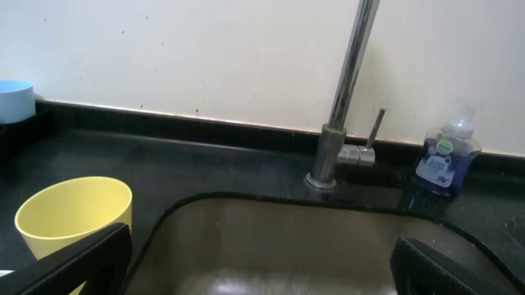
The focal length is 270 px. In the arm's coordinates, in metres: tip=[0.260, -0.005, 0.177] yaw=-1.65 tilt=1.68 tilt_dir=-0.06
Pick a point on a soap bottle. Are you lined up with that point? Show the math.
Soap bottle: at (451, 148)
Where the gripper would land if lowered vertically: below the picture
Offset right in the picture ≈ 0.290 m
Offset up in the picture ≈ 0.325 m
Picture right, in the arm's axes = (cos(yaw), sin(yaw)) = (cos(-1.65), sin(-1.65)) = (-0.079, -0.997)
Picture up, in the arm's axes = (-sin(yaw), cos(yaw)) = (0.997, -0.079)
Move = offset right × picture right + offset up × picture up = 0.290 × (-0.079, -0.997) + 0.325 × (0.997, -0.079) = (0.301, -0.315) m
New position = tip + move = (0.260, -0.005) + (0.301, -0.315) = (0.561, -0.320) m
Length of the move = √(0.301² + (-0.315)²) = 0.436 m
Lined up (within 0.02 m)? 0.436 ≥ 0.02, so no
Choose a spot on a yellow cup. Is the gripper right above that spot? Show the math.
Yellow cup: at (71, 209)
Where the gripper would land if lowered vertically: below the picture
Offset right in the picture ≈ -0.177 m
Offset up in the picture ≈ 0.106 m
Picture right, in the arm's axes = (cos(yaw), sin(yaw)) = (cos(-1.65), sin(-1.65)) = (-0.079, -0.997)
Picture up, in the arm's axes = (-sin(yaw), cos(yaw)) = (0.997, -0.079)
Move = offset right × picture right + offset up × picture up = -0.177 × (-0.079, -0.997) + 0.106 × (0.997, -0.079) = (0.120, 0.168) m
New position = tip + move = (0.260, -0.005) + (0.120, 0.168) = (0.380, 0.163) m
Length of the move = √(0.120² + 0.168²) = 0.206 m
Lined up (within 0.02 m)? 0.206 ≥ 0.02, so no
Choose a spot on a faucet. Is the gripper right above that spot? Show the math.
Faucet: at (334, 152)
Where the gripper would land if lowered vertically: below the picture
Offset right in the picture ≈ 0.100 m
Offset up in the picture ≈ 0.299 m
Picture right, in the arm's axes = (cos(yaw), sin(yaw)) = (cos(-1.65), sin(-1.65)) = (-0.079, -0.997)
Picture up, in the arm's axes = (-sin(yaw), cos(yaw)) = (0.997, -0.079)
Move = offset right × picture right + offset up × picture up = 0.100 × (-0.079, -0.997) + 0.299 × (0.997, -0.079) = (0.290, -0.123) m
New position = tip + move = (0.260, -0.005) + (0.290, -0.123) = (0.550, -0.128) m
Length of the move = √(0.290² + (-0.123)²) = 0.315 m
Lined up (within 0.02 m)? 0.315 ≥ 0.02, so no
